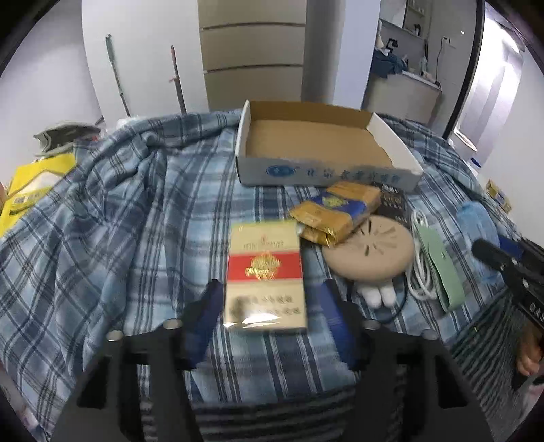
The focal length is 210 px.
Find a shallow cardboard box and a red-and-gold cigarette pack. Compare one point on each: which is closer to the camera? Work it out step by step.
Shallow cardboard box: pixel (293, 143), depth ~ 29.0 cm
Red-and-gold cigarette pack: pixel (265, 289), depth ~ 13.8 cm
Compare the depths: 13.8 < 29.0
Closer to the camera: red-and-gold cigarette pack
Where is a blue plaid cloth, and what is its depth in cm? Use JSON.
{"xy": [127, 241], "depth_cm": 16.5}
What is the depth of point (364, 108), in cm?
126.3
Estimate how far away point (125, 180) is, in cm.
21.1
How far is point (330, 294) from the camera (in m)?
0.098
